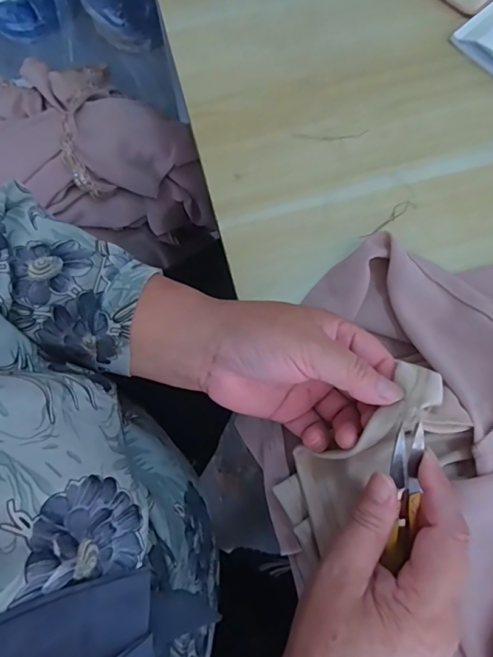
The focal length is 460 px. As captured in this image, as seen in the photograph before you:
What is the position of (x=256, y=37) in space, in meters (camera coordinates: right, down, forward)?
(0.010, -0.271, 0.407)

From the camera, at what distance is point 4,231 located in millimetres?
289

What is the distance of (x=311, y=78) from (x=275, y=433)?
313 mm

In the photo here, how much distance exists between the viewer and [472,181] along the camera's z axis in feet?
1.26

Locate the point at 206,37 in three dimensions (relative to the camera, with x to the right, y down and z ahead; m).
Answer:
(-0.037, -0.269, 0.405)

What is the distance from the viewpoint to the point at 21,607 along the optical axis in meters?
0.20

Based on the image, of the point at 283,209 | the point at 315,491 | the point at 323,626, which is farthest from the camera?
the point at 283,209

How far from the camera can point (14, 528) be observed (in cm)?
20.4

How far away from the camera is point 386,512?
0.24 metres

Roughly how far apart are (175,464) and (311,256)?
0.20 metres

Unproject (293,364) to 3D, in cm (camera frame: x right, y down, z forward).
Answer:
(2.5, 1.8, 24.8)

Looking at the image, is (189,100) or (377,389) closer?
(377,389)

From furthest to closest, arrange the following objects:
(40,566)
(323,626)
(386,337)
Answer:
(386,337) → (323,626) → (40,566)

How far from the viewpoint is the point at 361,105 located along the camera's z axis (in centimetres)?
40.0

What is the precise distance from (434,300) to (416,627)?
0.681ft

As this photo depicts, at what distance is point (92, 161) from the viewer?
0.51 m

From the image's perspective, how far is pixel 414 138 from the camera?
39.4 centimetres

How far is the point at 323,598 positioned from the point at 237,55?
41.8 cm

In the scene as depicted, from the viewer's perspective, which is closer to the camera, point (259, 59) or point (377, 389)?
point (377, 389)

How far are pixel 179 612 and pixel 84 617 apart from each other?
0.260 ft

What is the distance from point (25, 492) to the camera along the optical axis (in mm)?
211

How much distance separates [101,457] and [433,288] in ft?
0.84

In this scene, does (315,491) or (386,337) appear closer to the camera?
(315,491)
